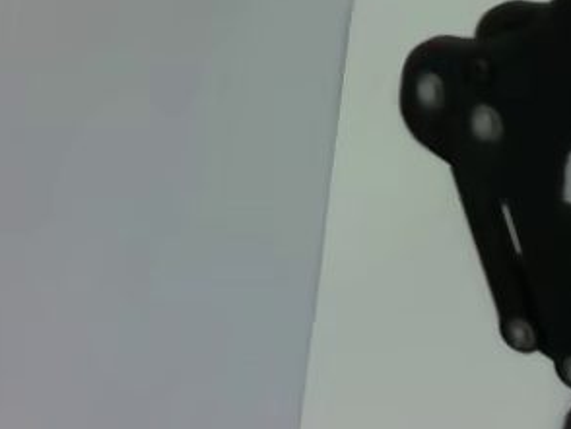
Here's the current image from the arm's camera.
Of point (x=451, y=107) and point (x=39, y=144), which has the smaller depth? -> Point (x=451, y=107).
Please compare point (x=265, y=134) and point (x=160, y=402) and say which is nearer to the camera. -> Point (x=160, y=402).
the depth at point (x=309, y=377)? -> Approximately 50.0cm.
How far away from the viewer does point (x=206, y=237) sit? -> Approximately 49.1cm.
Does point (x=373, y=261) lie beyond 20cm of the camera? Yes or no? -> Yes.
